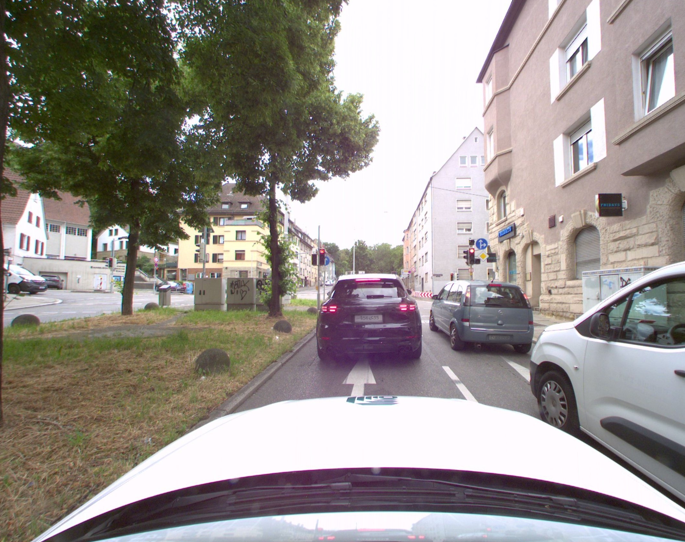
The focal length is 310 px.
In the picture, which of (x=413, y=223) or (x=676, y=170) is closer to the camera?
(x=676, y=170)

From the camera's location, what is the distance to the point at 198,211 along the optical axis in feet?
35.6

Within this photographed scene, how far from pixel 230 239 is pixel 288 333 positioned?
4458 cm

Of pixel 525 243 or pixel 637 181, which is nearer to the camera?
pixel 637 181

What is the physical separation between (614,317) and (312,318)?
9.40 meters

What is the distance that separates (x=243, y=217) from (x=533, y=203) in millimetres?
46490

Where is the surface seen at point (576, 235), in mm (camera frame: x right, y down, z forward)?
(8191, -1218, 10295)

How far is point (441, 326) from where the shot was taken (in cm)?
957

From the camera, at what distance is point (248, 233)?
49.0 metres

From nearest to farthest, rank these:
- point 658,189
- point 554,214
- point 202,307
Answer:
1. point 658,189
2. point 554,214
3. point 202,307

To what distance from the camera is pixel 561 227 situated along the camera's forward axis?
10811mm

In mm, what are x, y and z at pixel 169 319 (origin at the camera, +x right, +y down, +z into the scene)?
(-5648, 1572, 10773)

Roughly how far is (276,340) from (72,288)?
42.9 metres

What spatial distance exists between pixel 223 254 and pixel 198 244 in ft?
114

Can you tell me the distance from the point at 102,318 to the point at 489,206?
60.4 feet

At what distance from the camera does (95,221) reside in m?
9.82

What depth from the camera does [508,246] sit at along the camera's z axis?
49.3 feet

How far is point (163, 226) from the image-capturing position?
32.1 feet

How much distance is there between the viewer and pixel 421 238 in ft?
148

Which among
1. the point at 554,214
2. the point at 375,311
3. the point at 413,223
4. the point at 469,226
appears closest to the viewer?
the point at 375,311

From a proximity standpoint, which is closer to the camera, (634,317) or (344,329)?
(634,317)

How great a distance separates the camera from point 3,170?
294cm

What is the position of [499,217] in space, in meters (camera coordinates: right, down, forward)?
(8.71, -2.93, 16.63)
